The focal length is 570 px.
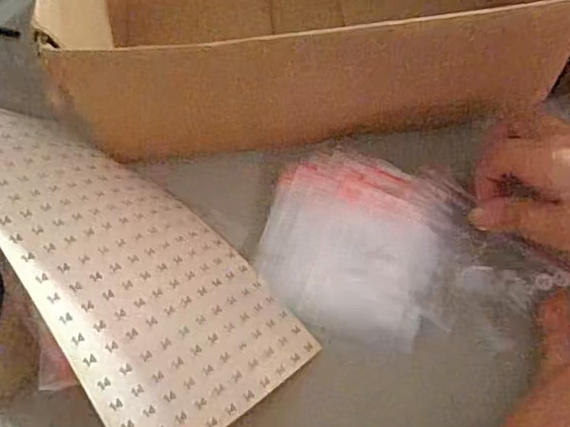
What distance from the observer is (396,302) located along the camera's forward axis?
1.141 ft

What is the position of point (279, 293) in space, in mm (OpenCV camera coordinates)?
(-4, 48, 351)

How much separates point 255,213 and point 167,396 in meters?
0.139

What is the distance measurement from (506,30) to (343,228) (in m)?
0.166

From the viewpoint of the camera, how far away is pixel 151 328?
303 mm

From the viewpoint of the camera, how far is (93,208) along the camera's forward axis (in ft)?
1.081

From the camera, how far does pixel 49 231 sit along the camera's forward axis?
0.303 metres

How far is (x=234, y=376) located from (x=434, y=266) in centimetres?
13.6

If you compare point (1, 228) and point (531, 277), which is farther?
point (531, 277)

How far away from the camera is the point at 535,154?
303 millimetres

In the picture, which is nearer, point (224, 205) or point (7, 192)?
point (7, 192)

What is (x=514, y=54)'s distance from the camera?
0.367 m

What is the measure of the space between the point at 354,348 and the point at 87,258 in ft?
0.525

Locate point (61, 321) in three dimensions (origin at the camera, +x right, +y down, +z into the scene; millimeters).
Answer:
(-110, 53, 285)

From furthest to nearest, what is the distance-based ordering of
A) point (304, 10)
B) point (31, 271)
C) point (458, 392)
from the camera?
point (304, 10)
point (458, 392)
point (31, 271)

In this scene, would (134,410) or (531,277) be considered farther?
(531,277)

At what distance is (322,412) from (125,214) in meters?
0.160

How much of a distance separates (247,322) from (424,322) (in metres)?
0.104

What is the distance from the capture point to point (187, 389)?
0.985 feet

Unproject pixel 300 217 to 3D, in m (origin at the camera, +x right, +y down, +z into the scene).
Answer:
(0.010, 0.003, 0.367)

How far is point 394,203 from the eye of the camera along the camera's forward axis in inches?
14.36

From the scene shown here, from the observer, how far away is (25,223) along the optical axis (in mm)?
299

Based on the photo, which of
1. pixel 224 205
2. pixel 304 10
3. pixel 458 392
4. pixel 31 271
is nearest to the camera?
pixel 31 271
